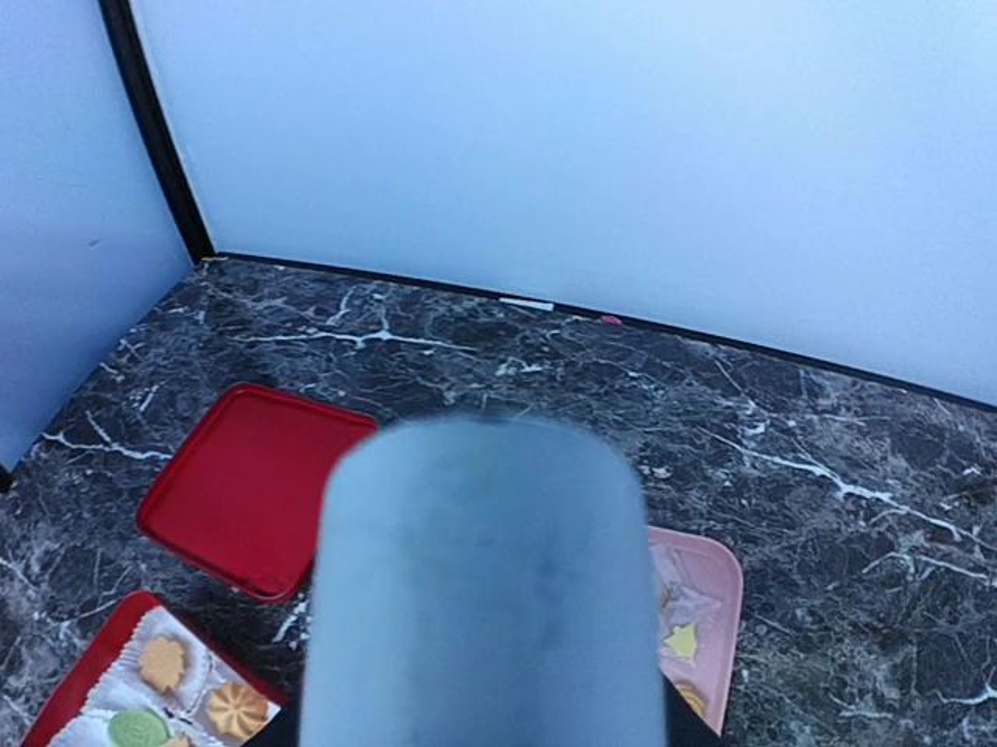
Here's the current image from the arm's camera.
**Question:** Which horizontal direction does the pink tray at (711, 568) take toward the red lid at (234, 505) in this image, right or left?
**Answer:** left

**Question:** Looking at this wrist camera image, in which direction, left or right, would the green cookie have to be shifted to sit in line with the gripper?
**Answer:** right

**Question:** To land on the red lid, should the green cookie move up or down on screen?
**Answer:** up

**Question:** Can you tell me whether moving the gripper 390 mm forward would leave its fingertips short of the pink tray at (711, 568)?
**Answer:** nope

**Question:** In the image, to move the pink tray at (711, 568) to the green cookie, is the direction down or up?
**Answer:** down

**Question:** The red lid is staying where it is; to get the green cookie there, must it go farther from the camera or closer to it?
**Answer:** farther

